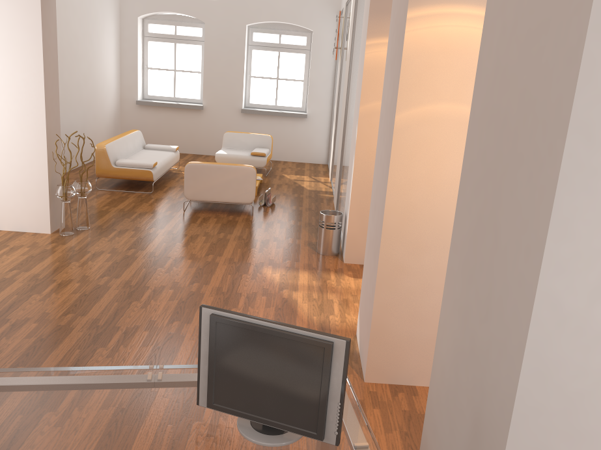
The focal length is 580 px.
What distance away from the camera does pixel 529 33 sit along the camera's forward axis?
1.35m

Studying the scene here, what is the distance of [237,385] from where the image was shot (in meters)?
1.93

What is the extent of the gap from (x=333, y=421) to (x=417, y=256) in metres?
1.85

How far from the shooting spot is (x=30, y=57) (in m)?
5.77

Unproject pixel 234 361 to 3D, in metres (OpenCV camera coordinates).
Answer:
(-0.22, 0.45, 1.91)

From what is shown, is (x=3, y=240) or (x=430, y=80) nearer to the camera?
(x=430, y=80)

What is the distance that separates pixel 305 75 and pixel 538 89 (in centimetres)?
1094

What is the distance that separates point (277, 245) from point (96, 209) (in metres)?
2.53

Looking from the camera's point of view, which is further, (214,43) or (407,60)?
(214,43)

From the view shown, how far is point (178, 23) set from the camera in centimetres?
1162

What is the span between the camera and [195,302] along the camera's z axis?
4.79 m

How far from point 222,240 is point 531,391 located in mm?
5401

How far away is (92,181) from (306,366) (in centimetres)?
781

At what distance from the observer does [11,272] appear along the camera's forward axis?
515 centimetres

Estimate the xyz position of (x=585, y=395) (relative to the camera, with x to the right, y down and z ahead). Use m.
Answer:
(0.63, 0.38, 1.27)

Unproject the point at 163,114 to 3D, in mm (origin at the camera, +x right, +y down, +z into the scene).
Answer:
(-2774, -2254, 11782)

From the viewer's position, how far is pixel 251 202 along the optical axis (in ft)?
24.7

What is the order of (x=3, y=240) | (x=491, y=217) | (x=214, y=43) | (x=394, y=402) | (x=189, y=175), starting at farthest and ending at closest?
(x=214, y=43) > (x=189, y=175) > (x=3, y=240) > (x=394, y=402) > (x=491, y=217)

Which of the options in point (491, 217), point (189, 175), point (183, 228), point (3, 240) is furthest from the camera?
point (189, 175)

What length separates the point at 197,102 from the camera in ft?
39.5

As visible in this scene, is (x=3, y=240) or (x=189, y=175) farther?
(x=189, y=175)

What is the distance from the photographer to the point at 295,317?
465 cm

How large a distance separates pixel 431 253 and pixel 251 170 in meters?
4.22
